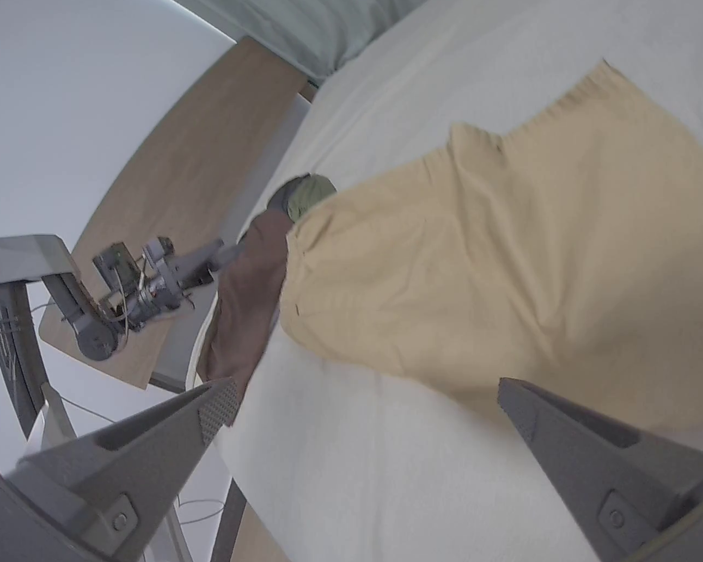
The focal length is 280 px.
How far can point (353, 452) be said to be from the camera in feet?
0.813

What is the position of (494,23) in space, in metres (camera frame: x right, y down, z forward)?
(0.243, -0.431, 0.322)

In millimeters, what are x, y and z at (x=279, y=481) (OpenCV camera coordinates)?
(-89, 245, 306)

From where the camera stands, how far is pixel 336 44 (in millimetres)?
989

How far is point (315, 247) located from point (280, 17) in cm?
124.3

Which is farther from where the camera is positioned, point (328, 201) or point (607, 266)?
point (328, 201)

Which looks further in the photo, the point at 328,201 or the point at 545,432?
the point at 328,201

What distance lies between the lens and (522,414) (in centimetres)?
8.1

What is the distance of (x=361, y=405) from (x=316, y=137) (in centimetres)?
75.8

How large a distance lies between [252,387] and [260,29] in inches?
57.06

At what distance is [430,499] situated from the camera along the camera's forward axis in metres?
0.176

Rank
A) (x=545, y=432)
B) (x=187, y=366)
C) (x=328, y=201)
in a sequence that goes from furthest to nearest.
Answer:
(x=187, y=366)
(x=328, y=201)
(x=545, y=432)

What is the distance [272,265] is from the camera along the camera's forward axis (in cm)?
50.8

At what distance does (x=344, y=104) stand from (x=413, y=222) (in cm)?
65.1

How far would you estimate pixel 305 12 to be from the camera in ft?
2.859

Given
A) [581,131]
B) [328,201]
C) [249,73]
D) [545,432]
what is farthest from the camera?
[249,73]

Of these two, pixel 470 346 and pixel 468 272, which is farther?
pixel 468 272

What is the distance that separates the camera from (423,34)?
0.540 meters

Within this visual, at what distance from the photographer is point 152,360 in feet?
2.563

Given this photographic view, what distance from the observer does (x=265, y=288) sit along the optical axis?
1.610 ft

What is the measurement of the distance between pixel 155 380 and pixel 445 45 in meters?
1.203

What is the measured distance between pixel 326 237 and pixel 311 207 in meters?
0.144

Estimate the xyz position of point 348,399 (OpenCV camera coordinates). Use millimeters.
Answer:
(-4, 121, 283)
